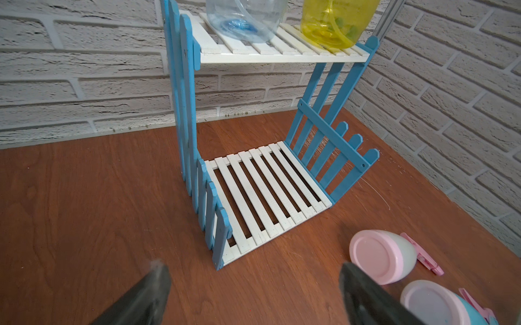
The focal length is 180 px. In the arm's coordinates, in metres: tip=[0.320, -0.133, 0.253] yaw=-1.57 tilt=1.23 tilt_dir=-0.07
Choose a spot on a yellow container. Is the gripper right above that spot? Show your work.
Yellow container: pixel (335, 23)
Going straight down, the gripper lands at: (225, 321)
Gap right in the image ≈ 0.087 m
Gap up in the image ≈ 0.248 m
Image right, in the arm's axes = (cos(yaw), sin(yaw)) = (cos(-1.57), sin(-1.57)) = (0.001, -1.000)
Image up, in the arm's axes = (-sin(yaw), cos(yaw)) = (1.000, 0.001)
Move = gap right × image right + gap up × image up = 0.087 × (0.001, -1.000) + 0.248 × (1.000, 0.001) = (0.248, -0.087) m
Target = tip + move = (0.320, -0.133) + (0.248, -0.087) = (0.568, -0.220) m
Distance to move = √(0.248² + (-0.087)²) = 0.263 m
Lined up (within 0.02 m)? 0.263 ≥ 0.02, so no
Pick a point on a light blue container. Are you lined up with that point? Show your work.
Light blue container: pixel (440, 306)
Going straight down, the gripper lands at: (225, 321)
Gap right in the image ≈ 0.311 m
Gap up in the image ≈ 0.014 m
Image right, in the arm's axes = (cos(yaw), sin(yaw)) = (cos(-1.57), sin(-1.57)) = (0.001, -1.000)
Image up, in the arm's axes = (-sin(yaw), cos(yaw)) = (1.000, 0.001)
Move = gap right × image right + gap up × image up = 0.311 × (0.001, -1.000) + 0.014 × (1.000, 0.001) = (0.014, -0.311) m
Target = tip + move = (0.320, -0.133) + (0.014, -0.311) = (0.334, -0.444) m
Distance to move = √(0.014² + (-0.311)²) = 0.311 m
Lined up (within 0.02 m)? 0.311 ≥ 0.02, so no
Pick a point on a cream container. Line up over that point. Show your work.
Cream container: pixel (378, 259)
Going straight down, the gripper lands at: (225, 321)
Gap right in the image ≈ 0.248 m
Gap up in the image ≈ 0.077 m
Image right, in the arm's axes = (cos(yaw), sin(yaw)) = (cos(-1.57), sin(-1.57)) = (0.001, -1.000)
Image up, in the arm's axes = (-sin(yaw), cos(yaw)) = (1.000, 0.001)
Move = gap right × image right + gap up × image up = 0.248 × (0.001, -1.000) + 0.077 × (1.000, 0.001) = (0.077, -0.248) m
Target = tip + move = (0.320, -0.133) + (0.077, -0.248) = (0.397, -0.381) m
Distance to move = √(0.077² + (-0.248)²) = 0.260 m
Lined up before the move (within 0.02 m)? 0.260 ≥ 0.02, so no
